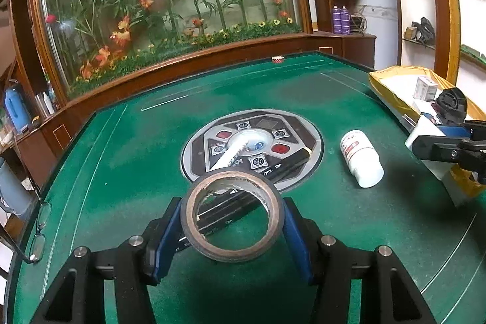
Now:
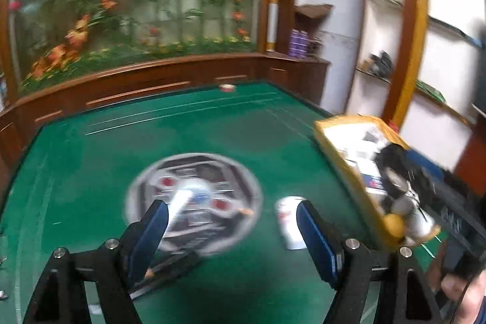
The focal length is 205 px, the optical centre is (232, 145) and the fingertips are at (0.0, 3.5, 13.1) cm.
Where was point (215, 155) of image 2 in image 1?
[272, 109]
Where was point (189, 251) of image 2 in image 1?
[245, 193]
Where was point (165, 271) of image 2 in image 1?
[216, 215]
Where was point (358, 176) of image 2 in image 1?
[418, 113]
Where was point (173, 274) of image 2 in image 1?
[225, 218]
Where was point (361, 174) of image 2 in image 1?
[420, 112]
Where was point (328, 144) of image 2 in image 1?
[385, 90]
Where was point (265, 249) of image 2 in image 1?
[330, 187]
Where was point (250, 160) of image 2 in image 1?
[308, 111]
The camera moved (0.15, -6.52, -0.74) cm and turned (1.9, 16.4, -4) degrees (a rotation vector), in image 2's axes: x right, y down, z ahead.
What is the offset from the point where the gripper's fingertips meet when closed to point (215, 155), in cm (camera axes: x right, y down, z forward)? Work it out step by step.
Match in image 1: (272, 109)
Lens distortion: small
With the camera's turn undone = (272, 109) rotated by (-1.9, -16.4, 4) degrees = (215, 117)
Parallax in y = 117 - 155 = -38 px
Pixels from centre = 117 - 145 = -28 px
Depth = (focal length * move down - pixels from centre * move ahead) / parallax = (205 * (-6.52) - (-28) * (-0.74)) / (-38) = (-1336.6 - 20.72) / (-38) = -1357.32 / (-38) = 35.7 cm
Right of the camera = (x - centre x) * depth / focal length = (215 - 232) * 35.7 / 205 = -3.0 cm
Down from the camera = (y - centre y) * depth / focal length = (155 - 145) * 35.7 / 205 = 1.7 cm
From the fingertips = (right, down, depth) - fingertips = (-3.0, 1.7, 35.7) - (0.0, 3.5, 13.1) = (-3.0, -1.8, 22.6) cm
Between the fingers? no
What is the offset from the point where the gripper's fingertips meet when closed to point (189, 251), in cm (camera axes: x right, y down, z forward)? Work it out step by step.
Match in image 1: (245, 193)
Lens distortion: too large to triangulate
Estimated depth: about 19.7 cm
Right of the camera: about -4.7 cm
Down from the camera: about 11.5 cm
From the fingertips = (right, down, depth) - fingertips = (-4.7, 11.5, 19.7) - (0.0, 3.5, 13.1) = (-4.7, 8.0, 6.6) cm
Between the fingers? no
